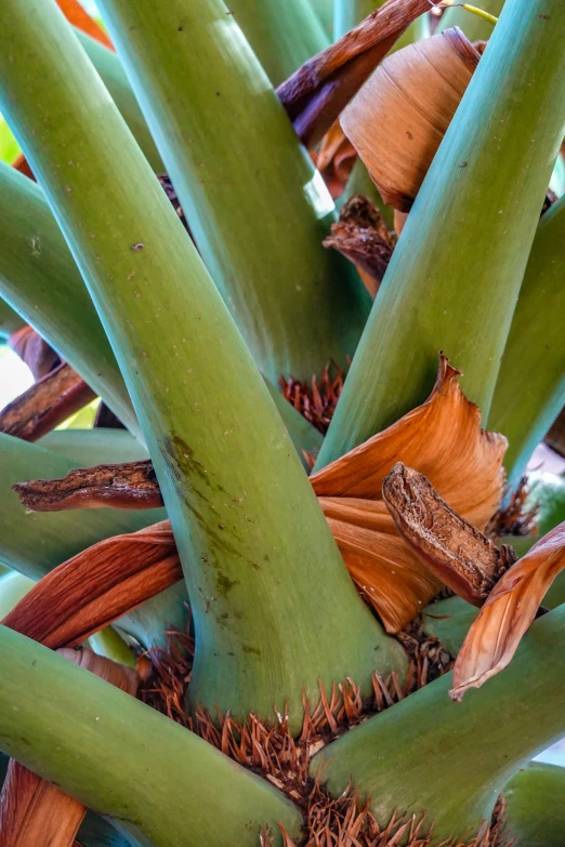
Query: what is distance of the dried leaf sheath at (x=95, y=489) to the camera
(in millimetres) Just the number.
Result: 711
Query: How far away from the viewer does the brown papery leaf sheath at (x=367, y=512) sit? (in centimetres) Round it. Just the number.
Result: 74
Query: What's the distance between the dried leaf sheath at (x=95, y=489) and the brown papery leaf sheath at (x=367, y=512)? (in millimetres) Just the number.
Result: 163
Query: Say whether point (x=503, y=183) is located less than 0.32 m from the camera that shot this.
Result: no
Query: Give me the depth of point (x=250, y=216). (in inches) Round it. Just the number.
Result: 34
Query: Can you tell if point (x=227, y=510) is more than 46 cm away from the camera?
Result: yes
